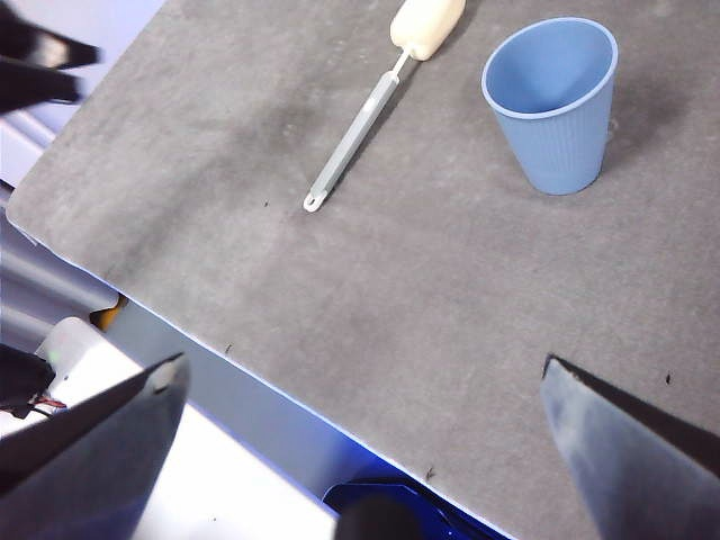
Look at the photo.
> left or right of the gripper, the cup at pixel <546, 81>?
right
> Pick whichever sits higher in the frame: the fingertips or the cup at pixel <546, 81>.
the cup at pixel <546, 81>
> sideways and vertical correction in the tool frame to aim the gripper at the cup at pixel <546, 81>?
122 millimeters right, 66 millimeters up
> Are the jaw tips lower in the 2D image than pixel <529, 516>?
no
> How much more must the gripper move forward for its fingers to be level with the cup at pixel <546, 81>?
258 millimeters
